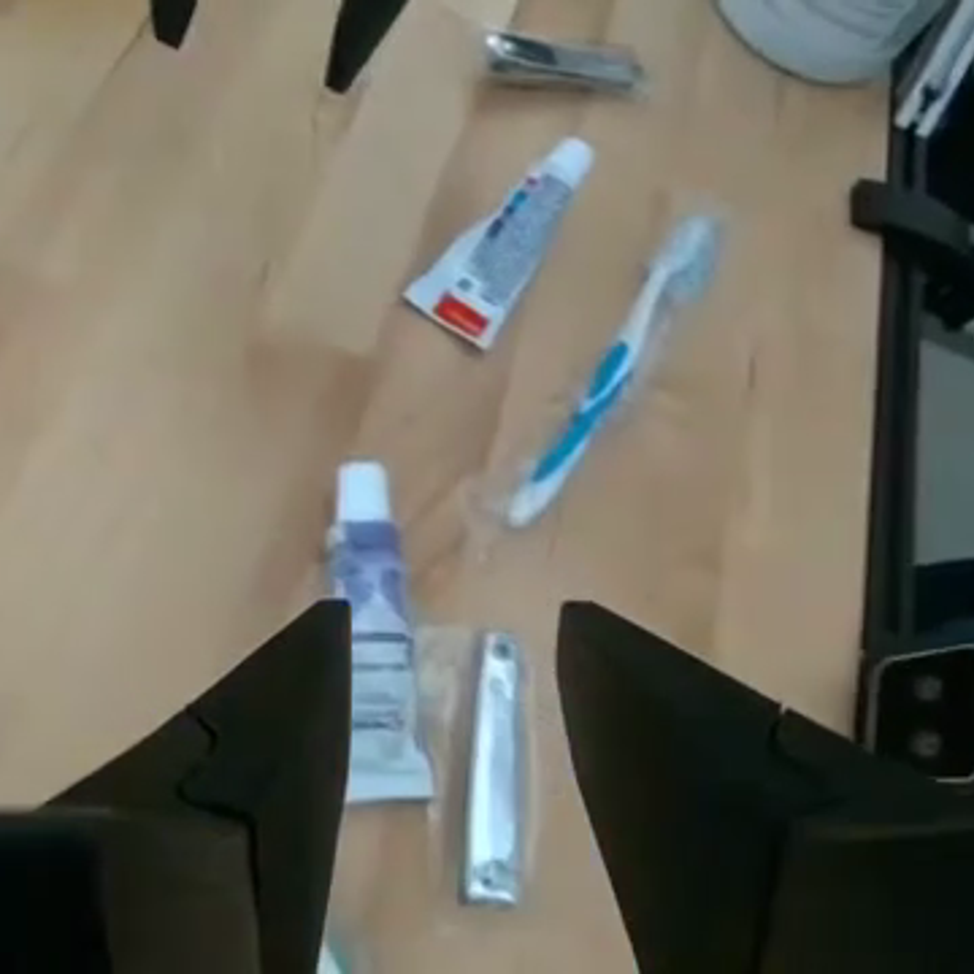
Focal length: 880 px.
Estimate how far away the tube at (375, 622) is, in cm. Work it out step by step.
Actual size ≈ 10.2 cm
Opposite edges: (363, 460), (390, 802)
Apparent size = √((390 − 363)² + (802 − 460)²) = 343 px
Depth = focal length × actual size / apparent size = 880 × 10.2 / 343 = 26.2 cm
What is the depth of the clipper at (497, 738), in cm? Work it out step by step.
Actual size ≈ 7.8 cm
Opposite edges: (491, 901), (502, 634)
Apparent size = √((502 − 491)² + (901 − 634)²) = 267 px
Depth = focal length × actual size / apparent size = 880 × 7.8 / 267 = 25.7 cm
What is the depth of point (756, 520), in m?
0.324
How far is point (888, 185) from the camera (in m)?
0.404
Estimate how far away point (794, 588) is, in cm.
31.7
